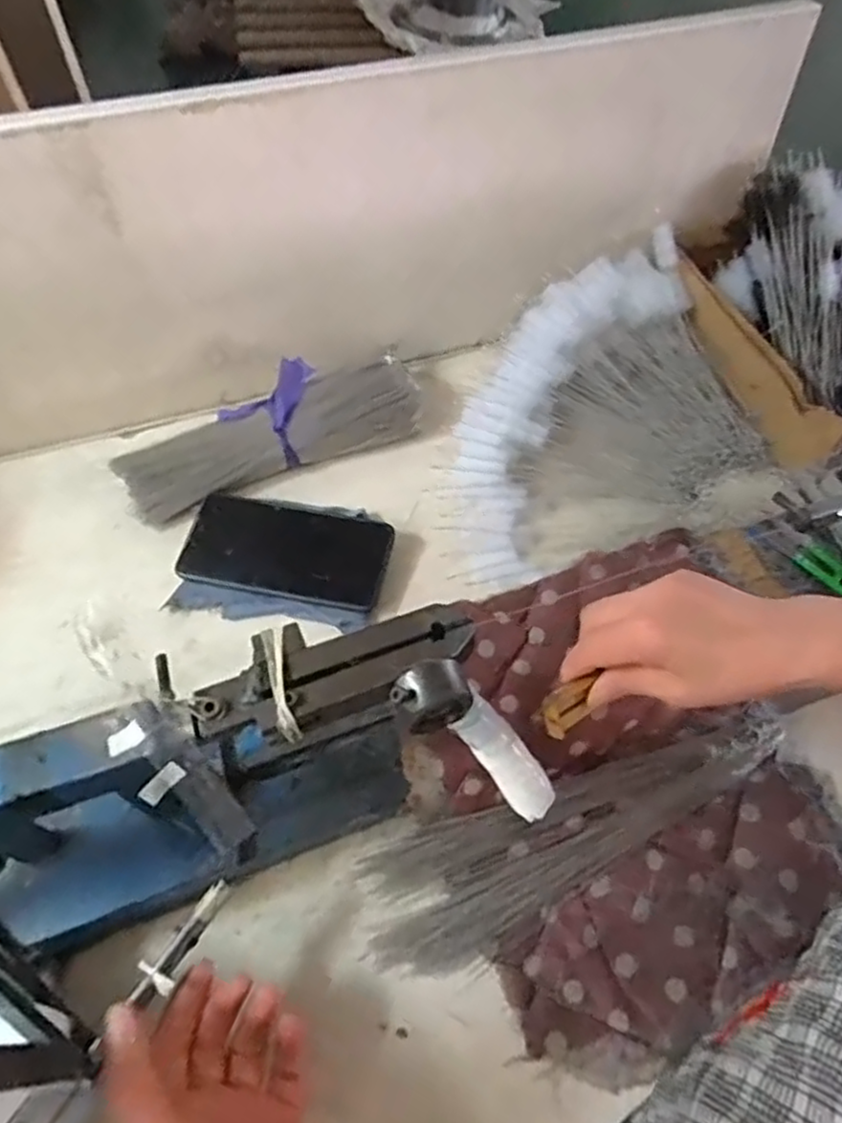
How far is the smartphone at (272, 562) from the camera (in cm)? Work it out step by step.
Edge pixels: (187, 534), (387, 567)
True size parallel to the image plane ≈ 16.1 cm
Apparent size = √((387 − 187)² + (567 − 534)²) = 203 px
Focal length ≈ 710 px
Distance = focal length × true size ÷ apparent size = 710 × 16.1 ÷ 203 = 56.3 cm
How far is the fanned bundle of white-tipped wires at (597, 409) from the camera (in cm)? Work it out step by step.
Edge pixels: (463, 567), (758, 431)
True size parallel to the image plane ≈ 29.0 cm
Apparent size = √((758 − 463)² + (567 − 431)²) = 325 px
Distance = focal length × true size ÷ apparent size = 710 × 29.0 ÷ 325 = 63.4 cm
